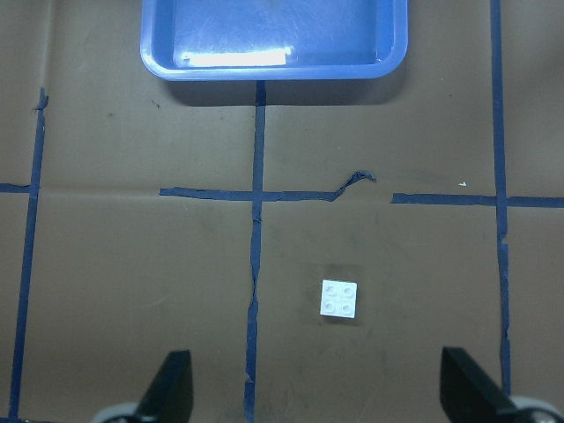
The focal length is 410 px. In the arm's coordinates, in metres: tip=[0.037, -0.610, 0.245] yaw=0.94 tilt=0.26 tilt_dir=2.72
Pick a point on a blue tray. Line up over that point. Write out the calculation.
Blue tray: at (195, 40)
Going straight down, the gripper lands at: (311, 305)
Error right in the picture ≈ -0.117 m
Error up in the picture ≈ 0.282 m
Picture right, in the arm's axes = (cos(yaw), sin(yaw)) = (cos(0.94), sin(0.94)) = (0.590, 0.808)
Picture up, in the arm's axes = (-sin(yaw), cos(yaw)) = (-0.808, 0.590)
Move = error right * picture right + error up * picture up = -0.117 * (0.590, 0.808) + 0.282 * (-0.808, 0.590) = (-0.297, 0.072) m
New position = tip + move = (0.037, -0.610) + (-0.297, 0.072) = (-0.260, -0.538) m
Distance to move = sqrt((-0.297)^2 + 0.072^2) = 0.306 m
Lined up already (within 0.02 m)? 0.306 >= 0.02, so no
